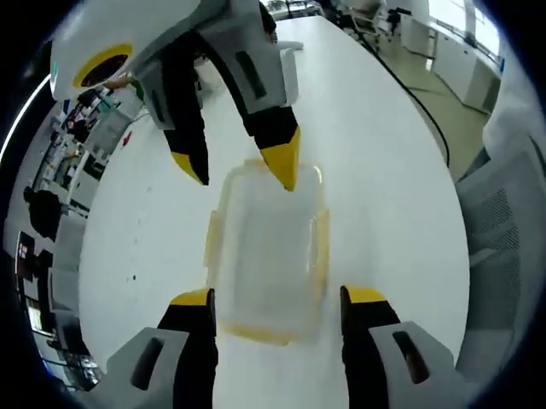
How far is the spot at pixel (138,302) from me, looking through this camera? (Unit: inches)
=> About 9.6in
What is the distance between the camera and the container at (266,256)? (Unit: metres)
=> About 0.224m
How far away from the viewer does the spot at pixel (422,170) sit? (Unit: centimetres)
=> About 20.7cm
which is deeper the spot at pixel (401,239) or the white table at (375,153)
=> The white table at (375,153)
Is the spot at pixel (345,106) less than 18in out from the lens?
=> Yes
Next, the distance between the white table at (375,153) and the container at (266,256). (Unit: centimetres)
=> About 21.8cm
